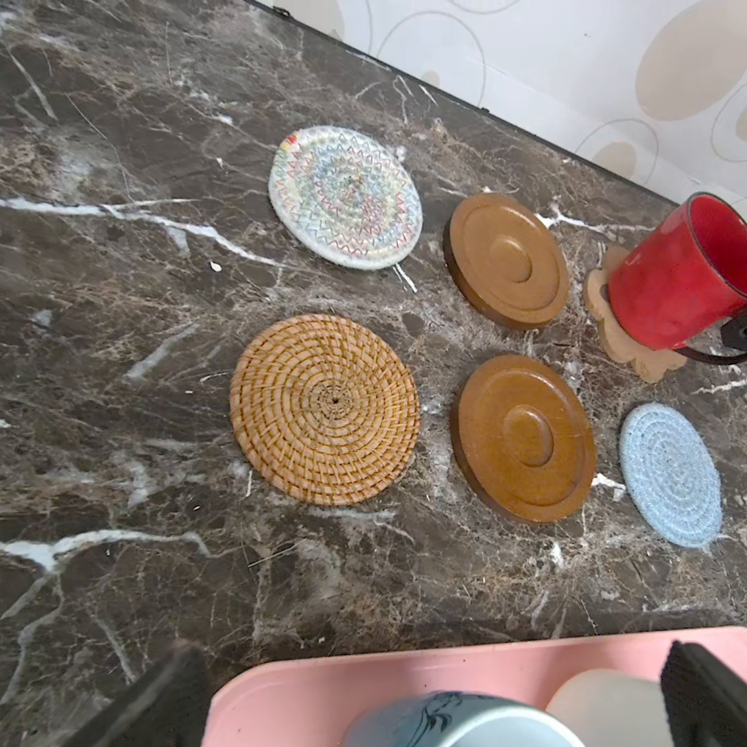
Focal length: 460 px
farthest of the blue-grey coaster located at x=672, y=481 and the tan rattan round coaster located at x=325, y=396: the blue-grey coaster
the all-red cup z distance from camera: 332 mm
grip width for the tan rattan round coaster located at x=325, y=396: 106 mm
